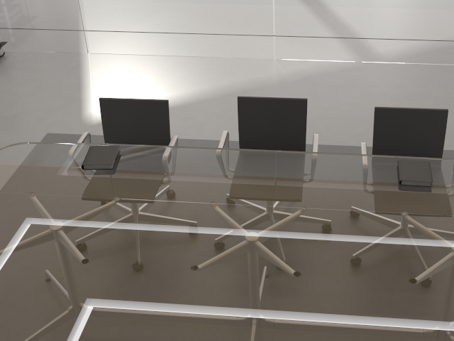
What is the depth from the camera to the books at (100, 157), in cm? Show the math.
Opposite edges: (84, 158), (118, 157)
True size across the view ~ 17.7 cm
Apparent size = sqrt((118 - 84)**2 + (158 - 157)**2) = 34 px
Focal length ~ 610 px
Distance = focal length * true size / apparent size = 610 * 17.7 / 34 = 317.6 cm
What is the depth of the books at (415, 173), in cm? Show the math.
Opposite edges: (397, 173), (431, 173)
True size across the view ~ 17.2 cm
Apparent size = 431 - 397 = 34 px
Distance = focal length * true size / apparent size = 610 * 17.2 / 34 = 308.6 cm
